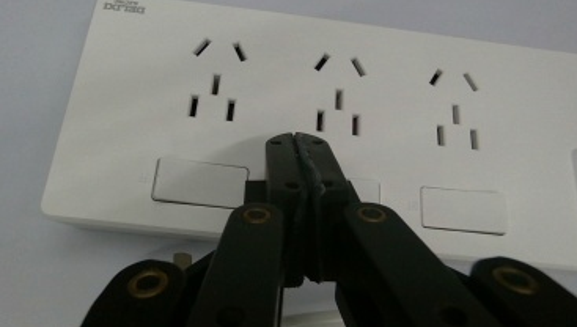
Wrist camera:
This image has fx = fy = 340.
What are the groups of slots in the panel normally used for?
They are normally used for plugging in electrical devices to give them power.
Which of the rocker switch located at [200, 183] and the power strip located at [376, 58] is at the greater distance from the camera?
the power strip
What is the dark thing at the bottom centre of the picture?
It is a black robotic gripper with its jaws close together.
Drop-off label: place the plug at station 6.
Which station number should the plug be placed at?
The plug should be placed at station 6.
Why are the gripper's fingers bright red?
They aren't red; they're black.
